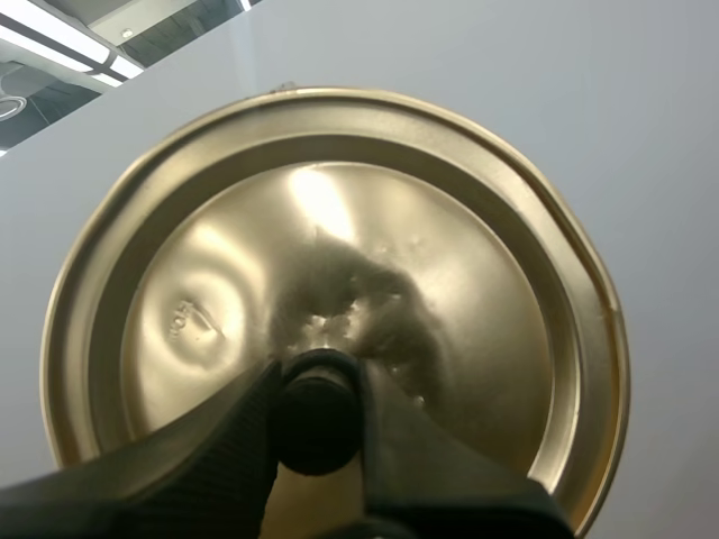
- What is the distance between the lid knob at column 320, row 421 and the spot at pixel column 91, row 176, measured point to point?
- Best guess: 0.438 m.
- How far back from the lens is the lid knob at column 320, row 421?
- About 0.108 m from the camera.
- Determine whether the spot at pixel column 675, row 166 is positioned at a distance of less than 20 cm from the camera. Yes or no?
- no
